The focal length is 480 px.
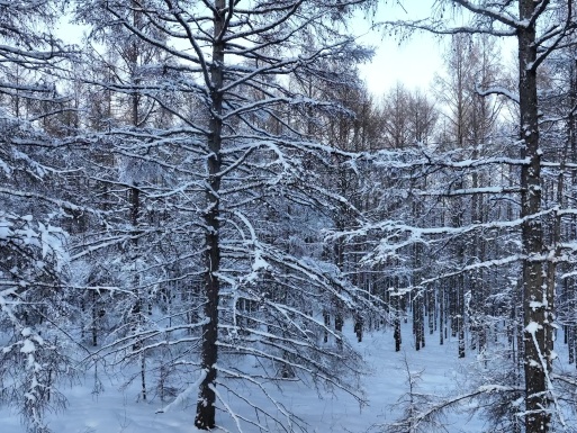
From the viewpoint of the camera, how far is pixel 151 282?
7.76 m

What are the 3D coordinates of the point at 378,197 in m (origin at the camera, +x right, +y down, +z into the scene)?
(1.21, -0.26, 6.48)

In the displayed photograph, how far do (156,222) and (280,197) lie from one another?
2316 millimetres

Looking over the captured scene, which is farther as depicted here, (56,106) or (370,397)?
(370,397)

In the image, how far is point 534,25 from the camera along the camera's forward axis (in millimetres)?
5133

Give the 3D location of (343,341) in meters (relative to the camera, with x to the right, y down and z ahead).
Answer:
(0.91, 2.07, 7.98)

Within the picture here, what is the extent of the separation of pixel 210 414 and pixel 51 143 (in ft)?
16.2

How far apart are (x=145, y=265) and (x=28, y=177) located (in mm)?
2454

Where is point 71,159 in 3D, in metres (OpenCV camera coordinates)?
(-3.39, -0.90, 7.73)

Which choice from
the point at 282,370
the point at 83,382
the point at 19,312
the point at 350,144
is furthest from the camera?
the point at 350,144

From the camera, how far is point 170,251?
8.40 meters

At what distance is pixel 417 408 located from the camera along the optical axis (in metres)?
5.60

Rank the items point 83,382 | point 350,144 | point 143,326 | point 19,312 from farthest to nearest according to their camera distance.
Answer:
point 350,144 > point 83,382 > point 143,326 > point 19,312

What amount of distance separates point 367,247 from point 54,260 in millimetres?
21836

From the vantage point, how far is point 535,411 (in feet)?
14.8

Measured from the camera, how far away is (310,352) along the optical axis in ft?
27.6

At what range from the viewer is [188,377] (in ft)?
41.9

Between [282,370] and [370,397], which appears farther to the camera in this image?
[370,397]

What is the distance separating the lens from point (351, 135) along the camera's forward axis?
21.8 meters

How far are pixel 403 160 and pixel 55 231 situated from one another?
4.87 meters

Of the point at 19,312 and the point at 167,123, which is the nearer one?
the point at 19,312

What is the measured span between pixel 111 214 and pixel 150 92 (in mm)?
1982

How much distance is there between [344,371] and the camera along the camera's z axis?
8436mm
